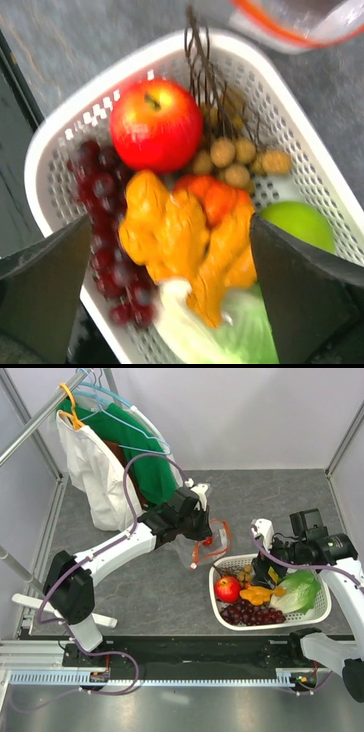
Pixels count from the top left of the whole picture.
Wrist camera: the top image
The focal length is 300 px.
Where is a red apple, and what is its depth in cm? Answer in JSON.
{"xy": [156, 124], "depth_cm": 23.0}
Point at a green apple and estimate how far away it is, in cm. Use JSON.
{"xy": [301, 222], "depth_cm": 25.7}
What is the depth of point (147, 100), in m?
0.234
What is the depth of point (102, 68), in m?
0.337
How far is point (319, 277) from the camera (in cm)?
7.9
